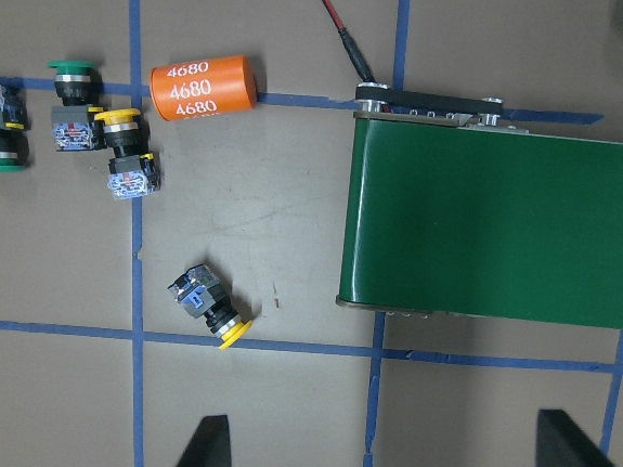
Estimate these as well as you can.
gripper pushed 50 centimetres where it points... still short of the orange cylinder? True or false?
false
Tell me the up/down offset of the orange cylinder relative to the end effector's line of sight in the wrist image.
Roughly 15.7 centimetres up.
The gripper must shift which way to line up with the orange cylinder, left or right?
The orange cylinder? left.
